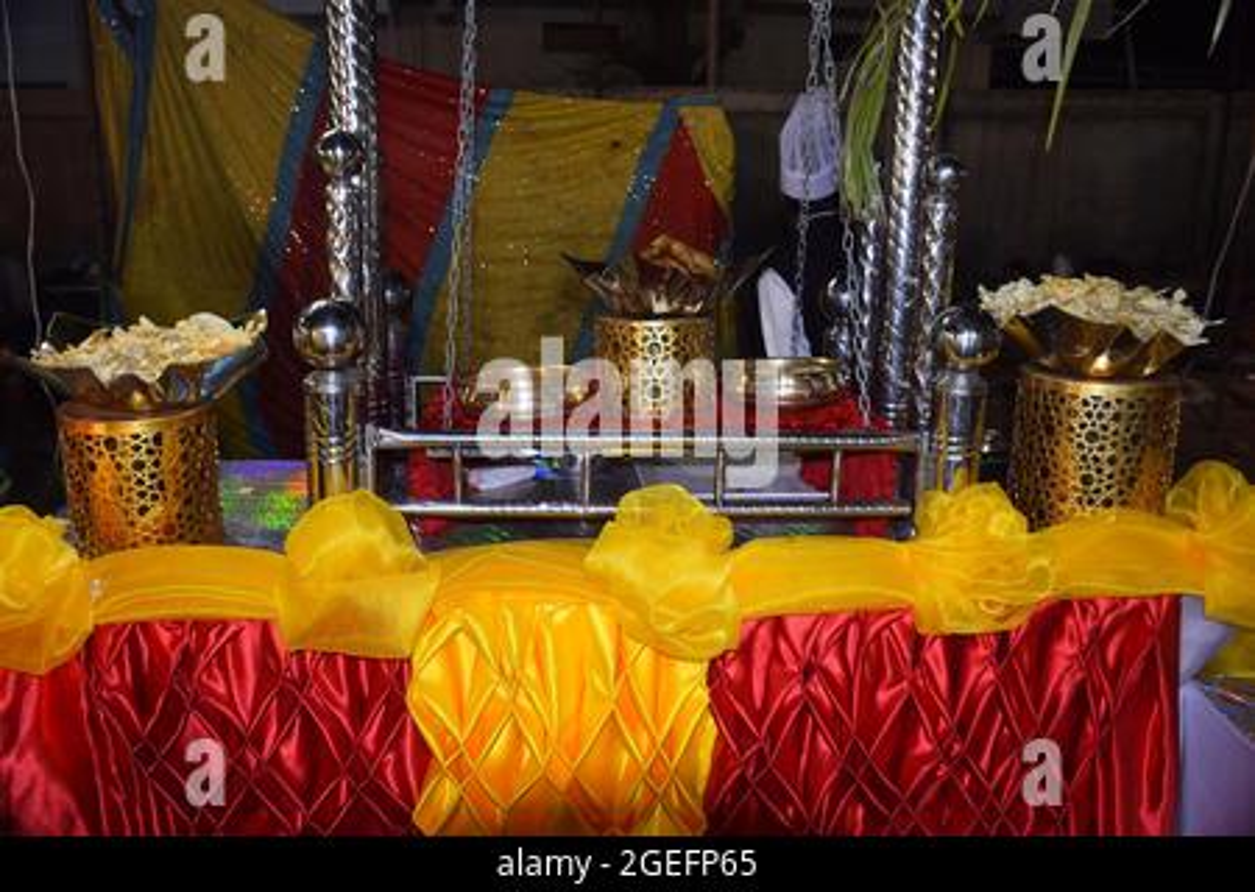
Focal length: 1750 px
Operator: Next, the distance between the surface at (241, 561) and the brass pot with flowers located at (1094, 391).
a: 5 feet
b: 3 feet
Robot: b
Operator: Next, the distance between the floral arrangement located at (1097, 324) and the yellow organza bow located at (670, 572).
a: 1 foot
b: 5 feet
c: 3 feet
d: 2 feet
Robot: d
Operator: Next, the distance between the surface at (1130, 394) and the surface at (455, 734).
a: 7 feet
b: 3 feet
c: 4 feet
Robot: b
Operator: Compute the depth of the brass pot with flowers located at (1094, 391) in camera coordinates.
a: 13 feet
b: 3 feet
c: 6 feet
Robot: c
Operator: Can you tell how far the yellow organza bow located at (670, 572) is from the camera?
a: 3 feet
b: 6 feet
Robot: b
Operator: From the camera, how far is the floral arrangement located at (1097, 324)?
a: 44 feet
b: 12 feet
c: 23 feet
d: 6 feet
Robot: d
